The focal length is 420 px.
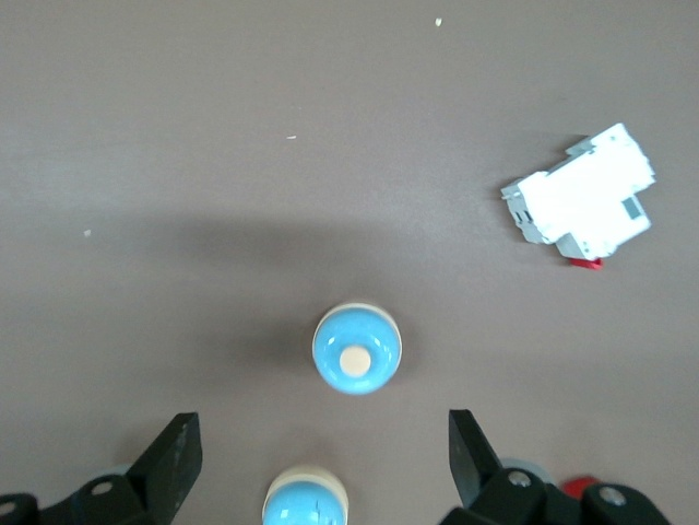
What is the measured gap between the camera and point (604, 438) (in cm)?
30.6

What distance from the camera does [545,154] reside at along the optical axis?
290mm

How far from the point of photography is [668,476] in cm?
30.7

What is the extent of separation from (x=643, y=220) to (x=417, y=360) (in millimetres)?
171

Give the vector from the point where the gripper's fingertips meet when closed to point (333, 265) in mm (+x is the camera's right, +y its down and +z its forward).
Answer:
(-2, -59, 140)

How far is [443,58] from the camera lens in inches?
11.29

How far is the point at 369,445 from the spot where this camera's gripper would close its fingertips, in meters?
0.170

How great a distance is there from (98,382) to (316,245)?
0.643ft

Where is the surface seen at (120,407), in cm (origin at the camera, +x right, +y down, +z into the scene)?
(-17.6, 10.9, 31.9)

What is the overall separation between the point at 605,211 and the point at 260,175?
0.743 feet

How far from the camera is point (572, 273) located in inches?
11.69

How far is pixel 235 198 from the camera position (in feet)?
0.989

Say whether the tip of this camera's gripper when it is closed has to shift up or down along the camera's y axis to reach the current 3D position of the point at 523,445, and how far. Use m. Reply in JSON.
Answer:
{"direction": "down", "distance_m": 0.074}

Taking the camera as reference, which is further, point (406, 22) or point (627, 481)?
point (627, 481)

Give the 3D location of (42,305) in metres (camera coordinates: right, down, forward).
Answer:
(-0.232, 0.031, 0.314)

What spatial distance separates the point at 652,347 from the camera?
0.982ft

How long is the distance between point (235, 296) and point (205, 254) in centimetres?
3.7

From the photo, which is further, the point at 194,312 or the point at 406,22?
the point at 194,312

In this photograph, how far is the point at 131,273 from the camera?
1.014 ft

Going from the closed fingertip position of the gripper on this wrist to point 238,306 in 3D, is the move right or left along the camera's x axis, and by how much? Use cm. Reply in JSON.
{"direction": "left", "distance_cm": 7.2}

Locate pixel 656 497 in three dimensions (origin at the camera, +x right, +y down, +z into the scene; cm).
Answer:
(22.4, 17.1, 30.8)

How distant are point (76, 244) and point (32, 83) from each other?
117 mm

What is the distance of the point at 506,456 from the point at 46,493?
355 millimetres

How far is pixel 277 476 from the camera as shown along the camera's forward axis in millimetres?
319
